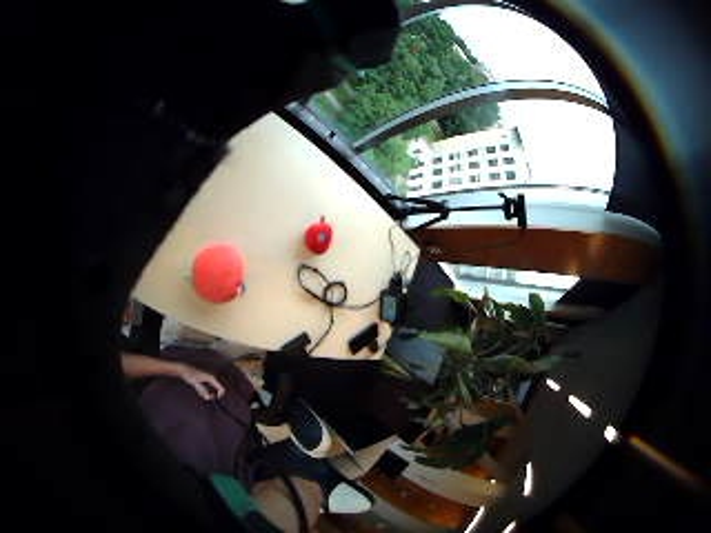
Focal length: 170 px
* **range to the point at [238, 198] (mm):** 343
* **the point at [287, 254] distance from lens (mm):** 430
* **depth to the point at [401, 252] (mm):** 739
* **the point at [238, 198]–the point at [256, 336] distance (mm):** 366
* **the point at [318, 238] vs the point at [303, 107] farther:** point at [303, 107]
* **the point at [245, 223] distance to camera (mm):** 355
